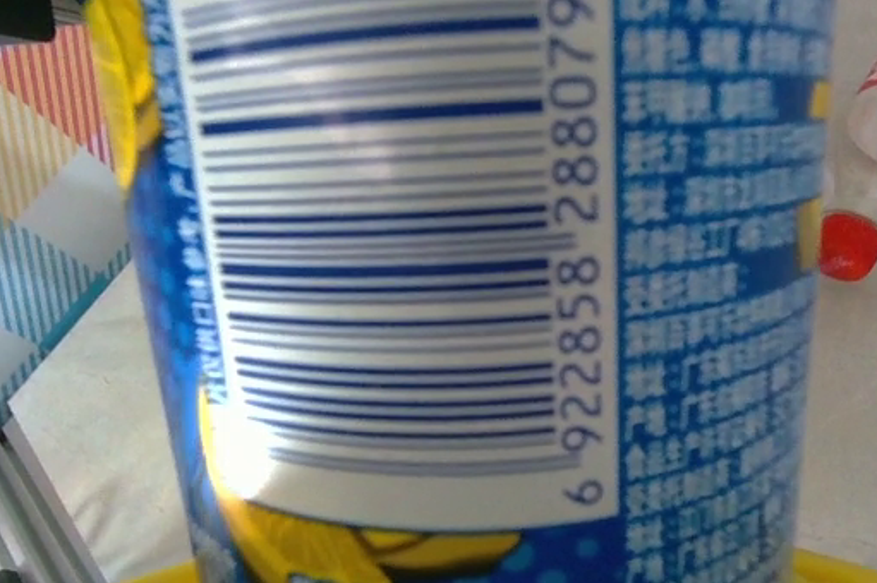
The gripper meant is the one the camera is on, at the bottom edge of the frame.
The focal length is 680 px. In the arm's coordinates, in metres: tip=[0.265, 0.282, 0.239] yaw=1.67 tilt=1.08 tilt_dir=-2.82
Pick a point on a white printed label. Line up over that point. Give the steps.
White printed label: at (399, 95)
Going straight down, the gripper lands at: (507, 578)
Error right in the picture ≈ 0.019 m (as if seen from straight overhead; perspective puts the point's pixel left of the landing spot)
Error up in the picture ≈ 0.016 m
Picture right, in the arm's axes = (cos(yaw), sin(yaw)) = (cos(1.67), sin(1.67)) = (-0.099, 0.995)
Picture up, in the arm's axes = (-sin(yaw), cos(yaw)) = (-0.995, -0.099)
Move = error right × picture right + error up × picture up = 0.019 × (-0.099, 0.995) + 0.016 × (-0.995, -0.099) = (-0.018, 0.017) m
Target = tip + move = (0.265, 0.282) + (-0.018, 0.017) = (0.247, 0.299) m
Length of the move = √((-0.018)² + 0.017²) = 0.025 m
Already lined up (within 0.02 m)? 0.025 ≥ 0.02, so no
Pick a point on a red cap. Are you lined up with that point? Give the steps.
Red cap: at (853, 240)
Going straight down, the gripper lands at: (507, 578)
Error right in the picture ≈ 0.092 m
Error up in the picture ≈ 0.169 m
Picture right, in the arm's axes = (cos(yaw), sin(yaw)) = (cos(1.67), sin(1.67)) = (-0.099, 0.995)
Picture up, in the arm's axes = (-sin(yaw), cos(yaw)) = (-0.995, -0.099)
Move = error right × picture right + error up × picture up = 0.092 × (-0.099, 0.995) + 0.169 × (-0.995, -0.099) = (-0.177, 0.075) m
Target = tip + move = (0.265, 0.282) + (-0.177, 0.075) = (0.088, 0.357) m
Length of the move = √((-0.177)² + 0.075²) = 0.192 m
Lined up (within 0.02 m)? 0.192 ≥ 0.02, so no
